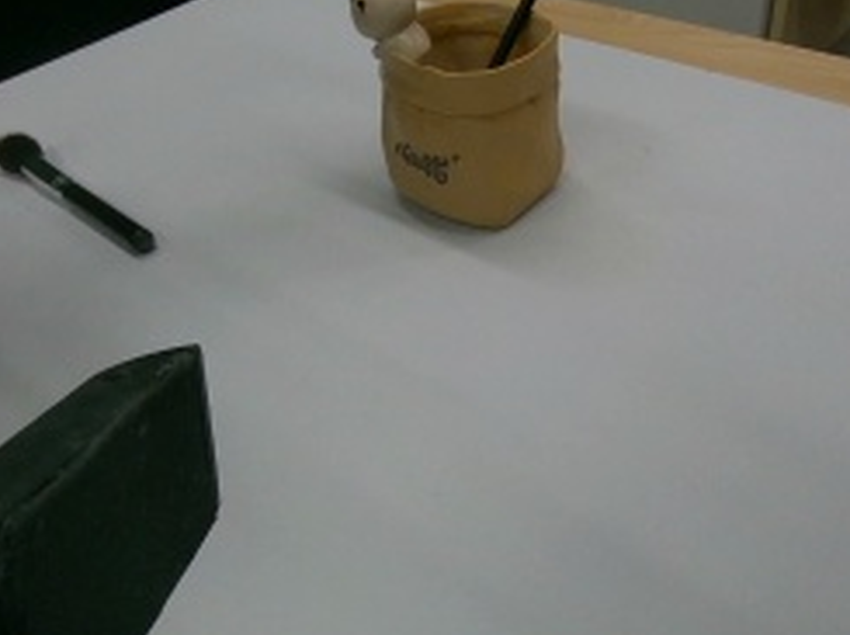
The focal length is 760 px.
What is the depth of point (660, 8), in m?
1.482
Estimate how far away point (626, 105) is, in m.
0.416
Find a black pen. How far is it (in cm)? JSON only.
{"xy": [19, 161], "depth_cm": 41.6}
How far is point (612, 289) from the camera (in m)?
0.309
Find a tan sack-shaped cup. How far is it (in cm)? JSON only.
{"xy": [470, 116], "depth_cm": 30.5}
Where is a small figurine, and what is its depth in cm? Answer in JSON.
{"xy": [383, 1], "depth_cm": 29.9}
